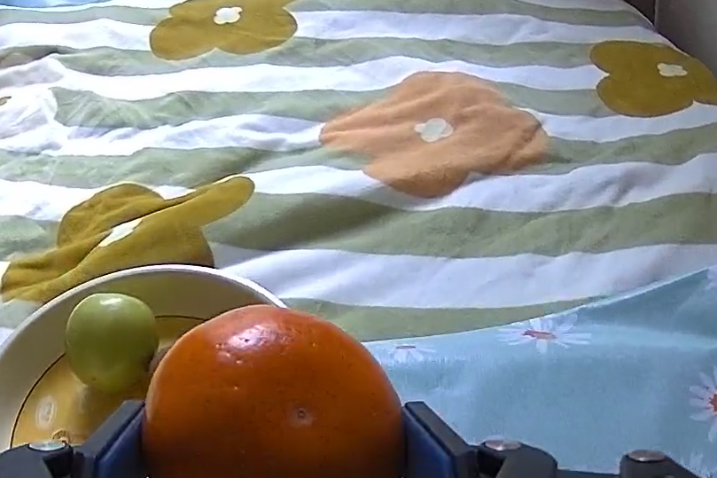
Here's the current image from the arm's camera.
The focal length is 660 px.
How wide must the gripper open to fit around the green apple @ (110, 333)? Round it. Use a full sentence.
Side to side, the width of the green apple @ (110, 333) is about 5 cm.

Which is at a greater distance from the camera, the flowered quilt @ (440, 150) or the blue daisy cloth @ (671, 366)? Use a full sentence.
As for the flowered quilt @ (440, 150) and the blue daisy cloth @ (671, 366), the farther away is the flowered quilt.

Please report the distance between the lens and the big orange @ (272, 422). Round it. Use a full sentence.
The distance from the camera to the big orange @ (272, 422) is 11 cm.

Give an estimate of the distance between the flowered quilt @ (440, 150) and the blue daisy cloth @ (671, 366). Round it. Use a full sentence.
The distance separating the flowered quilt @ (440, 150) and the blue daisy cloth @ (671, 366) is roughly 50 cm.

